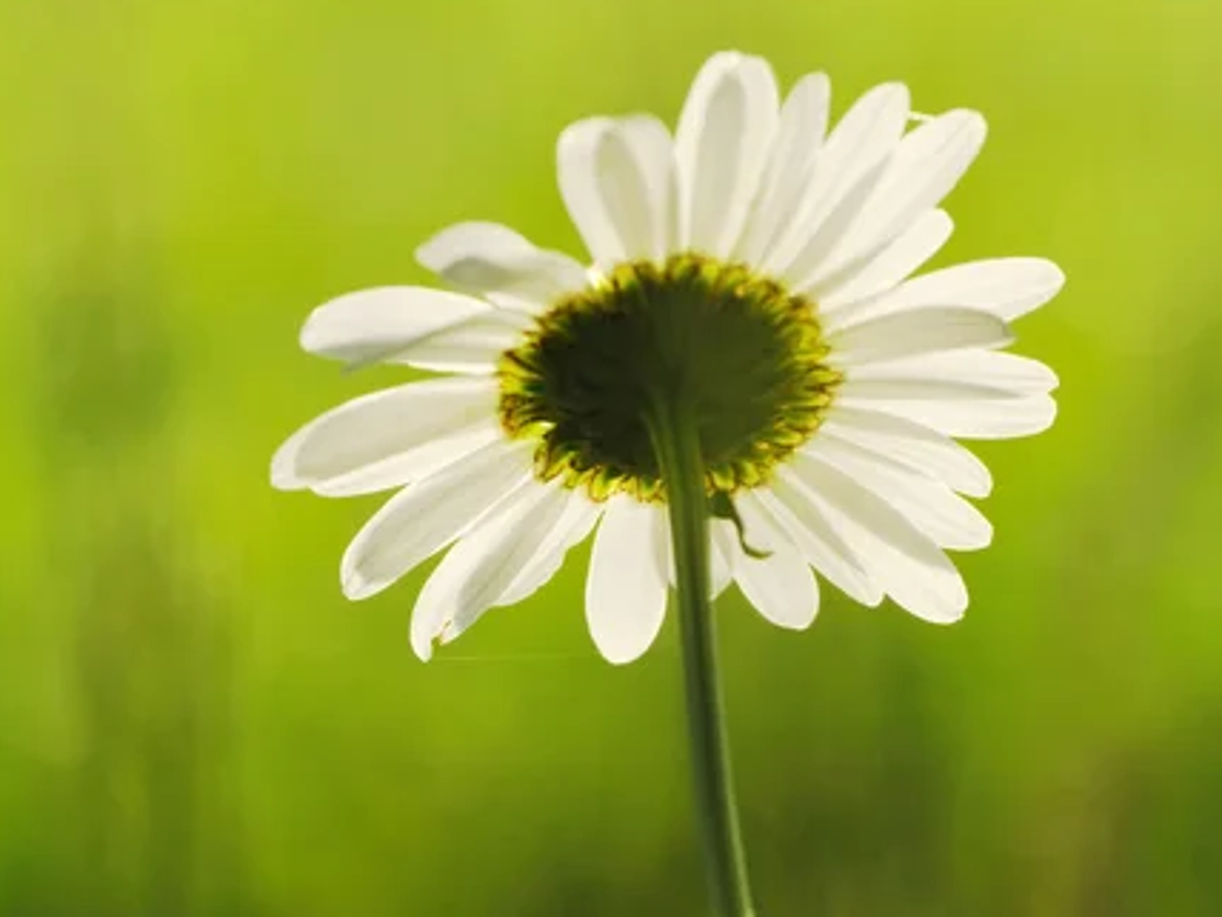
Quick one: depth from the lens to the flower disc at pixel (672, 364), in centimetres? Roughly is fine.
14 centimetres
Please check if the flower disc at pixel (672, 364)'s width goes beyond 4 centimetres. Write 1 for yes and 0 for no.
0
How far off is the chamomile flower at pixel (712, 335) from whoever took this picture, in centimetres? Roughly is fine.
14 centimetres
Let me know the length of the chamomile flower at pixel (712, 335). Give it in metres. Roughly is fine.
0.04 metres
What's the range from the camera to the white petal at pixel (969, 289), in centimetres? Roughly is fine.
14 centimetres
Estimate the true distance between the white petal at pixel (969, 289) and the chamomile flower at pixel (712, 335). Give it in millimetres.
14 millimetres
